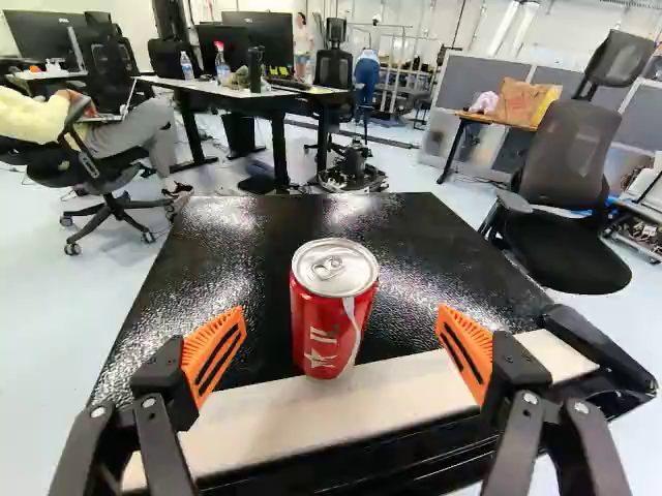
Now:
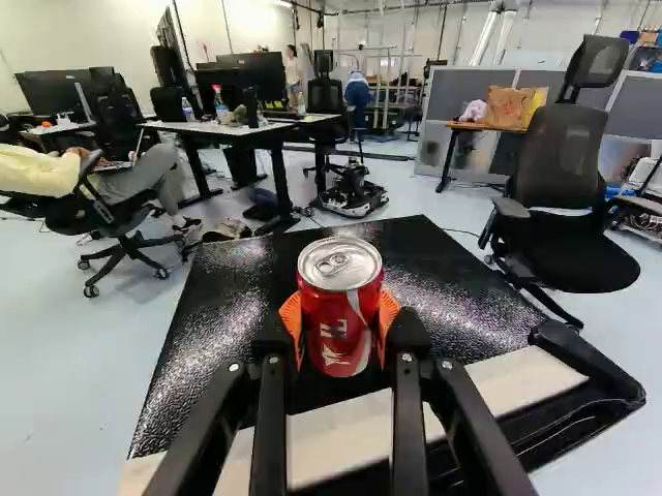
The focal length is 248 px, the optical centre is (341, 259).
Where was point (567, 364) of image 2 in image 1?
[576, 350]
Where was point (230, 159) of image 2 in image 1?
[228, 127]
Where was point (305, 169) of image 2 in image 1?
[306, 146]
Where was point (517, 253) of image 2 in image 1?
[514, 249]
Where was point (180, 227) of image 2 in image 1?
[170, 192]
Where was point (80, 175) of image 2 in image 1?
[65, 122]
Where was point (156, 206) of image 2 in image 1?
[146, 165]
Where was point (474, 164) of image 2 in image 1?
[478, 158]
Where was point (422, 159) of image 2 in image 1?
[426, 148]
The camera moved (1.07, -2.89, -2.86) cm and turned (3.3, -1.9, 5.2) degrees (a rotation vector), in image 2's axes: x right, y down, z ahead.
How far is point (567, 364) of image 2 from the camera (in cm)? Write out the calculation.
Same point in image 1: (576, 350)
Lens distortion: small
Without the rotation = (576, 350) rotated by (-3.3, 1.9, -5.2) degrees = (606, 346)
Disparity in x = 606 - 567 = 39 px
Pixels from centre = 606 - 341 = 265 px
Depth = (focal length * move right - pixels from centre * move ahead) / disparity = (248 * 1.07 - 265 * (-2.86)) / 39 = (265.36 - (-757.9)) / 39 = 1023.26 / 39 = 26.2 cm
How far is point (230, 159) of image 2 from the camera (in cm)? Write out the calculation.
Same point in image 1: (228, 127)
Lens distortion: small
Without the rotation = (228, 127) rotated by (-3.3, 1.9, -5.2) degrees = (230, 156)
Disparity in y = 156 - 159 = -3 px, too small to triangulate
Depth: about 316.4 cm
